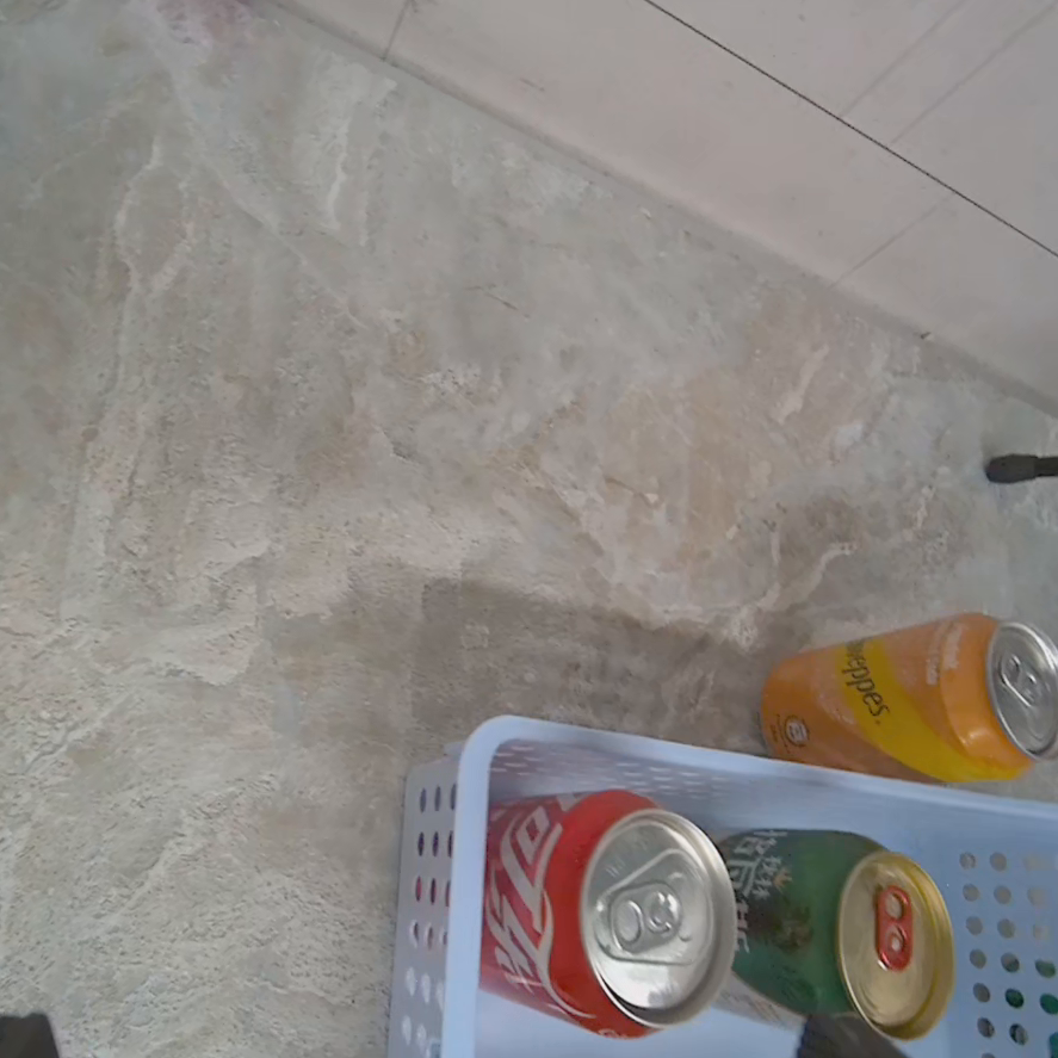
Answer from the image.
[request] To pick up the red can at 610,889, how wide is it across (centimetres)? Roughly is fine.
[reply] 7
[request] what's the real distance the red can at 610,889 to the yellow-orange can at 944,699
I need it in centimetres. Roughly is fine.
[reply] 18
